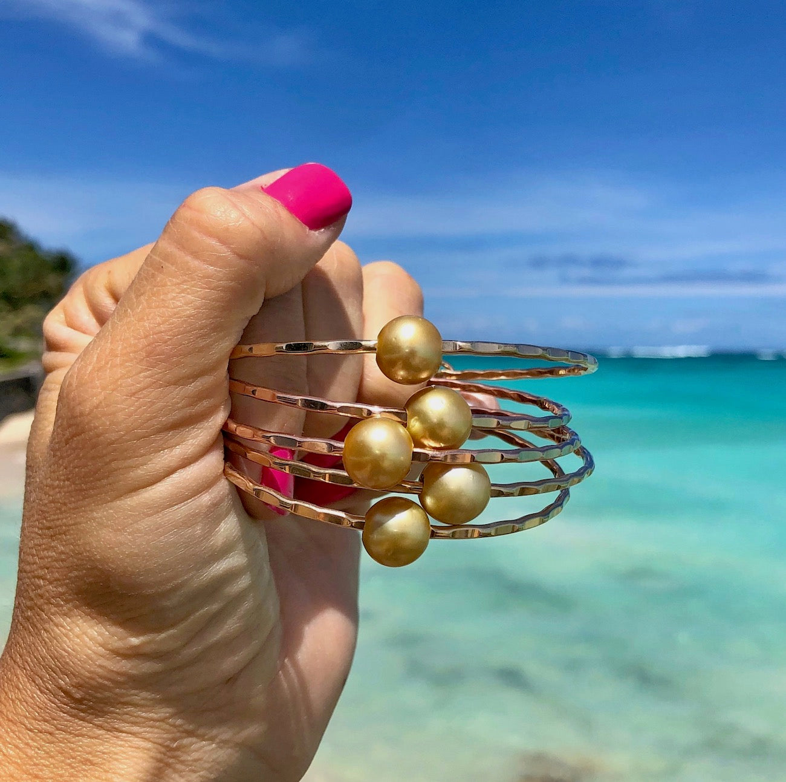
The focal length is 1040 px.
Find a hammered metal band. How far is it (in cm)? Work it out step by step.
Position in the image: (424, 457)
Opposite edges: (227, 435), (572, 432)
Apparent size = √((572 - 227)² + (435 - 432)²) = 345 px
Physical size ≈ 6.3 cm
Distance = focal length × physical size / apparent size = 1040 × 6.3 / 345 = 19.0 cm
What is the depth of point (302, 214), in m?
0.188
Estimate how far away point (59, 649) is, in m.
0.205
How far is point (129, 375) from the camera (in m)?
0.180
